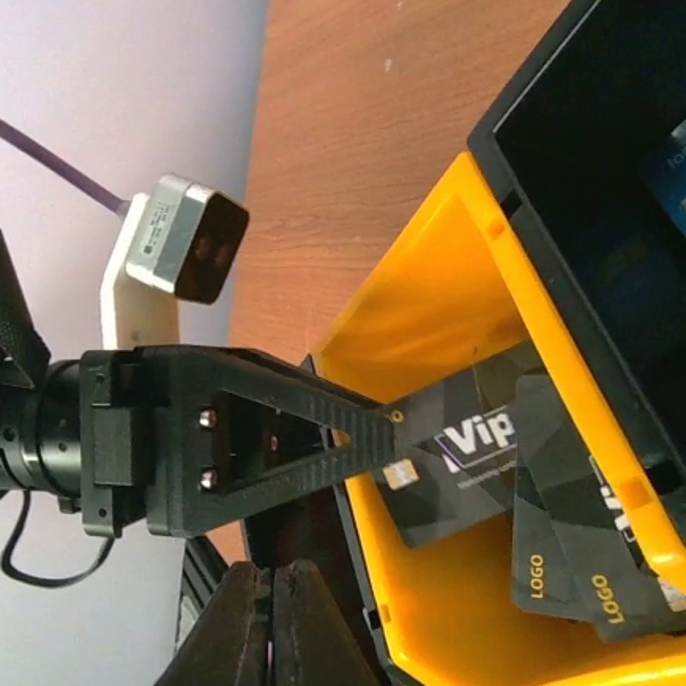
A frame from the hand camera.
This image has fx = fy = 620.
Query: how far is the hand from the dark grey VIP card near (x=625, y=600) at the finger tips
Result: 15.3 cm.
